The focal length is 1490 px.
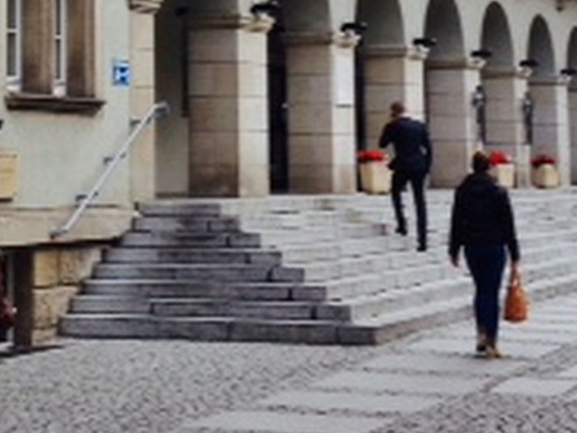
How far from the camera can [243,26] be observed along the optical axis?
19339mm

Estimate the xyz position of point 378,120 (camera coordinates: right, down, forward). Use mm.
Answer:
(1496, -1605, 25140)

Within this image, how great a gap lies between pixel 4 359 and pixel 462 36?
51.6ft

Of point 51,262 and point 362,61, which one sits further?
point 362,61

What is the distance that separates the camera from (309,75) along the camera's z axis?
2219 cm

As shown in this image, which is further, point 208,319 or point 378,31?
point 378,31

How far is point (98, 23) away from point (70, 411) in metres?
6.76

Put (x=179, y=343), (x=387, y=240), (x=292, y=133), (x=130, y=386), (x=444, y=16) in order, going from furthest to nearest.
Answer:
(x=444, y=16), (x=292, y=133), (x=387, y=240), (x=179, y=343), (x=130, y=386)

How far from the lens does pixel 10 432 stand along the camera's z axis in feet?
32.3

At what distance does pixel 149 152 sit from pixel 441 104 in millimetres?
11126

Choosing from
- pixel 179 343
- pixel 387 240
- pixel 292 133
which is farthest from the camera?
pixel 292 133

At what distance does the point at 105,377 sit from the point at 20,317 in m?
2.83

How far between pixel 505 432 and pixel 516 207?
14.9 metres

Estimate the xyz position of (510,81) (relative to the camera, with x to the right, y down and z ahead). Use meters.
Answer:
(4.42, -2.71, 30.46)

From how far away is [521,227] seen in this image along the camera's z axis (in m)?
23.4

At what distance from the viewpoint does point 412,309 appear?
54.1ft

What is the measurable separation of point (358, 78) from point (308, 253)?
12181 millimetres

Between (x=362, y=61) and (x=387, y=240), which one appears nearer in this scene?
(x=387, y=240)

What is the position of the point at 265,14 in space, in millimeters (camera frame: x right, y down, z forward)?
(-298, -2696, 19835)

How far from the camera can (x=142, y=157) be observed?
1740 cm

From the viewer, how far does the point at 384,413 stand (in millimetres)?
10744

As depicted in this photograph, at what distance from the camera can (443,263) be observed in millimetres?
18973

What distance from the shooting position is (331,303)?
1507cm
